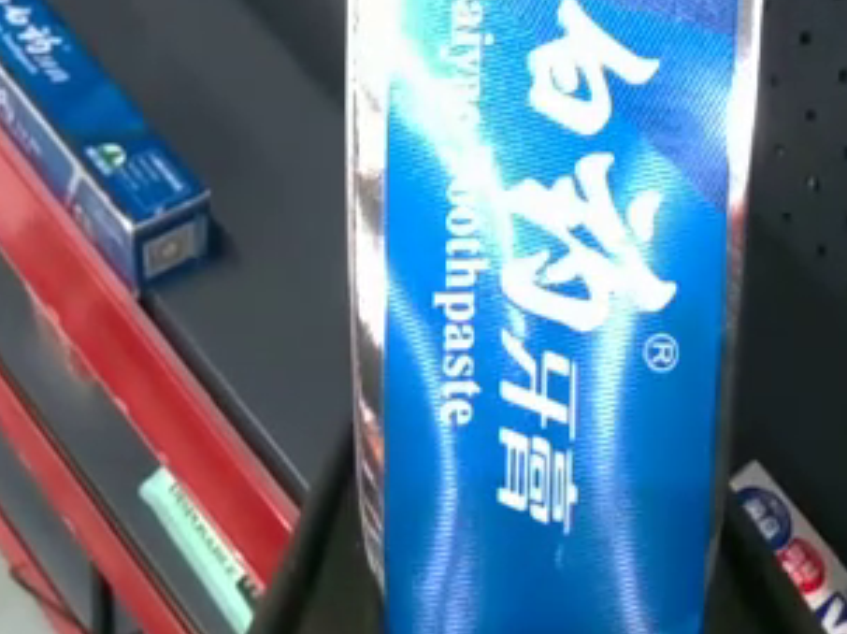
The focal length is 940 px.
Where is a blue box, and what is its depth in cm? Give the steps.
Pixel: (57, 99)
Edges: (7, 126), (91, 60)
Apparent size = √((91 − 7)² + (126 − 60)²) = 107 px
Physical size ≈ 4.3 cm
Distance = focal length × physical size ÷ apparent size = 940 × 4.3 ÷ 107 = 37.8 cm
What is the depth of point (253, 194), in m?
0.416
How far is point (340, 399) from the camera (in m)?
0.376
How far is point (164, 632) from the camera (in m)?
0.753
